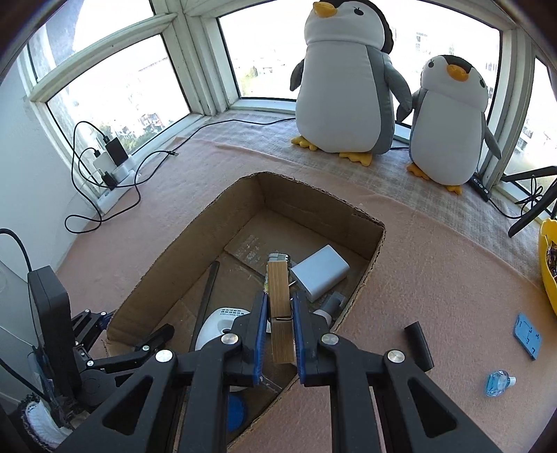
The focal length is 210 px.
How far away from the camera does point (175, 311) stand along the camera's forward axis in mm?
224

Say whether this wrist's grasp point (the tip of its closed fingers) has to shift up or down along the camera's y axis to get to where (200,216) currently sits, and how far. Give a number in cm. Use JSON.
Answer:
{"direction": "up", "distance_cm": 6.4}

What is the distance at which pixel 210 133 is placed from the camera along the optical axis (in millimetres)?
474

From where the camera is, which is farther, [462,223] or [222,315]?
[462,223]

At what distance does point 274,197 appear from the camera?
0.27 m

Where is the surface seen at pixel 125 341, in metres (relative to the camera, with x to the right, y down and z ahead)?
(-0.176, 0.113, 0.179)

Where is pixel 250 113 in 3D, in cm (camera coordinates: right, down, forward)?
(-8.1, -35.2, 50.7)

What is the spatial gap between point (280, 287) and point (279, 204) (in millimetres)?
164

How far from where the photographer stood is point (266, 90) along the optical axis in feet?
1.58

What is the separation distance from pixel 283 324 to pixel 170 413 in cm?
7.9

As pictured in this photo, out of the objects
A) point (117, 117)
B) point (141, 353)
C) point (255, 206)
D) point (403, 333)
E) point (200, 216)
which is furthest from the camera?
point (117, 117)

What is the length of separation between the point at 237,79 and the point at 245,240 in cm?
53.3

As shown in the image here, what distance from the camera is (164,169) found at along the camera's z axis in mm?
418

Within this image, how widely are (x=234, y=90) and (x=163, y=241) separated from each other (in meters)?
0.50

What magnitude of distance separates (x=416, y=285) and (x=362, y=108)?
0.833 ft

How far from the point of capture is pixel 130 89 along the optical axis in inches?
13.86

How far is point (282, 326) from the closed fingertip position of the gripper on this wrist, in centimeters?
1.8

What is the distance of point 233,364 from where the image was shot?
0.07 meters

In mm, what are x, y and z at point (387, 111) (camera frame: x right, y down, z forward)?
(166, -201, 255)

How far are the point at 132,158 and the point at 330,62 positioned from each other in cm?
48.4

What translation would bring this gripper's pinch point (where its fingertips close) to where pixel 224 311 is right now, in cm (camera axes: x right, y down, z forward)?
(-4.8, 2.2, 4.3)

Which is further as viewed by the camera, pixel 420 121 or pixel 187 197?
pixel 187 197

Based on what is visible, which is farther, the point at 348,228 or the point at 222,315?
the point at 348,228

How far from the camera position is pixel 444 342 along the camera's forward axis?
6.19 inches

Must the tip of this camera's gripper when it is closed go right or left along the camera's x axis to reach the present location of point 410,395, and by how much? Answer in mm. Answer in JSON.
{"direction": "right", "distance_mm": 39}

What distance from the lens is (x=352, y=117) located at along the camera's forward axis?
0.899ft

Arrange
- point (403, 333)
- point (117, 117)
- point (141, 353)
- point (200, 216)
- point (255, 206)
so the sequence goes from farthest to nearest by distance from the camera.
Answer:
point (117, 117) > point (255, 206) > point (200, 216) > point (403, 333) > point (141, 353)
